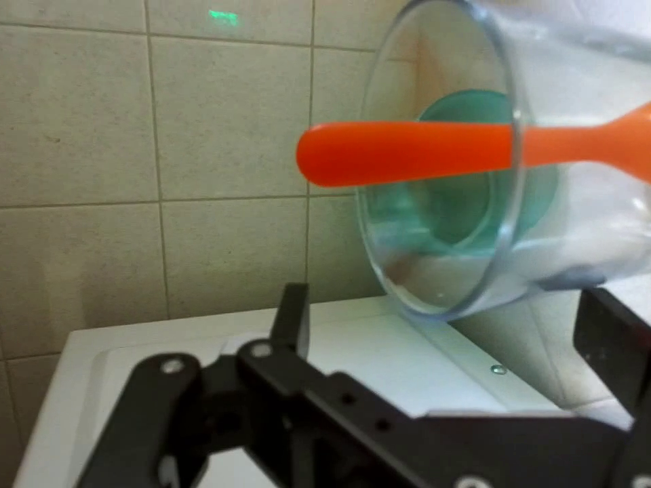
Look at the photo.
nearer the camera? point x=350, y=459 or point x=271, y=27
point x=350, y=459

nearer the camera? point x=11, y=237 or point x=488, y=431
point x=488, y=431

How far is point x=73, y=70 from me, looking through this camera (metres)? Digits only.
0.316

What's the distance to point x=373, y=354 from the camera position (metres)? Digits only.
0.304

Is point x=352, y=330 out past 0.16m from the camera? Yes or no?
yes

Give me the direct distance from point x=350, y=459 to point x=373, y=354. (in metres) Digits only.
0.225

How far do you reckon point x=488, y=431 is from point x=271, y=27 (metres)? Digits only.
0.320

